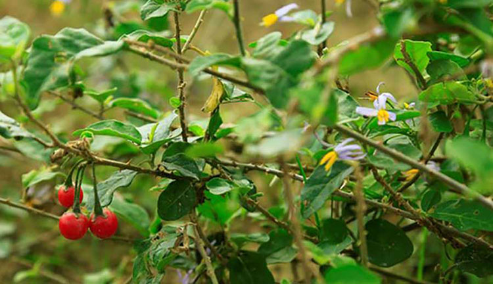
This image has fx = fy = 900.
Prompt: How far into the scene is the pale purple flower at (x=342, y=154), counting from the camera, in inches? A rough figure will do.
Response: 11 inches

